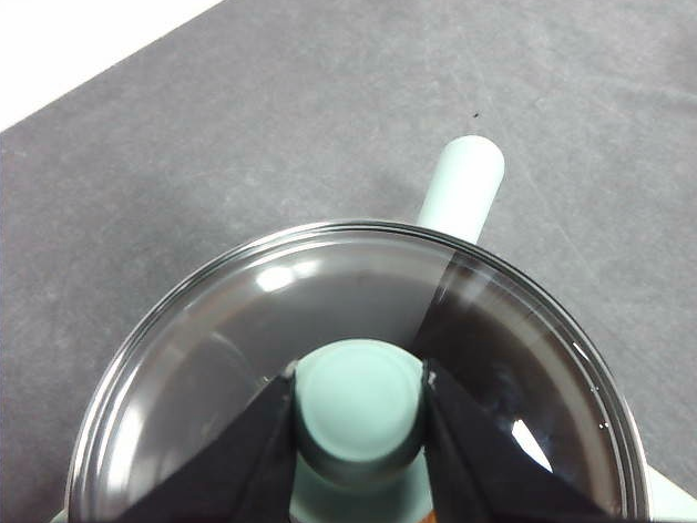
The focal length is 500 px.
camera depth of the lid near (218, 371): 16.3 cm
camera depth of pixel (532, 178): 38.1 cm
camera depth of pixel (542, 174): 38.3 cm
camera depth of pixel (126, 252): 35.6 cm
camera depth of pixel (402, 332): 16.6 cm
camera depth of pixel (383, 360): 11.1 cm
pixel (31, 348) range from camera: 32.1 cm
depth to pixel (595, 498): 13.9 cm
